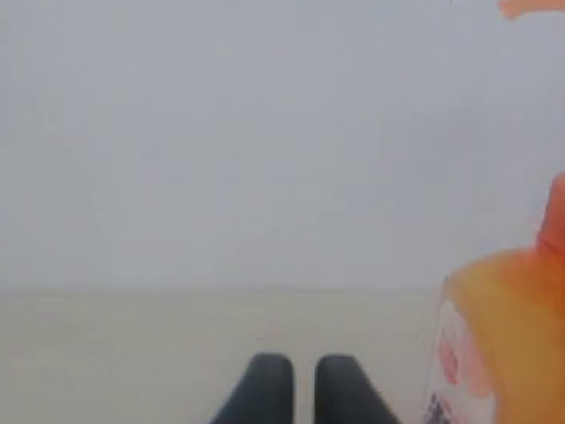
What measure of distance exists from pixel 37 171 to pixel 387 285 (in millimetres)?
313

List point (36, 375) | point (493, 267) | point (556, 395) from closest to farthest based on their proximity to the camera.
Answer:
point (556, 395) → point (493, 267) → point (36, 375)

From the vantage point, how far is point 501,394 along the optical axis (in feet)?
0.693

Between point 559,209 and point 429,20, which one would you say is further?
point 429,20

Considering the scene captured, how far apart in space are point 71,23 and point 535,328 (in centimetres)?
46.6

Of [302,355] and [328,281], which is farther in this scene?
[328,281]

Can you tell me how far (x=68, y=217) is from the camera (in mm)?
652

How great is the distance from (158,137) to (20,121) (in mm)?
103

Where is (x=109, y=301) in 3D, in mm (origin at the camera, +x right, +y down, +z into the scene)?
(-144, 75, 668)

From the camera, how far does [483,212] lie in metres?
0.687

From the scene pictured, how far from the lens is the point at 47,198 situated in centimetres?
64.4

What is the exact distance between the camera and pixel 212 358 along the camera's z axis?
0.584 meters

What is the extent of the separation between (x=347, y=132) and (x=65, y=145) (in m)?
0.224

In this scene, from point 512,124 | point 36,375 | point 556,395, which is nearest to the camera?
point 556,395

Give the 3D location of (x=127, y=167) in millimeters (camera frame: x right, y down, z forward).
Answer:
(-124, -35, 640)

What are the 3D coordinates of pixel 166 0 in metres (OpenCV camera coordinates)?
(-0.085, -0.155, 0.590)

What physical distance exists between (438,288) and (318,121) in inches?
7.76

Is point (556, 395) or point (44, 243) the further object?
point (44, 243)

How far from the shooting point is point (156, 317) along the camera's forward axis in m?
0.644

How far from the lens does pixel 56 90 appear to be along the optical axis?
0.610 metres

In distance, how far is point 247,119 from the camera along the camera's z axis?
633 mm

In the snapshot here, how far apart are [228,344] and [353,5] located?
27.6 centimetres

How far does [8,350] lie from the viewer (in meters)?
0.586
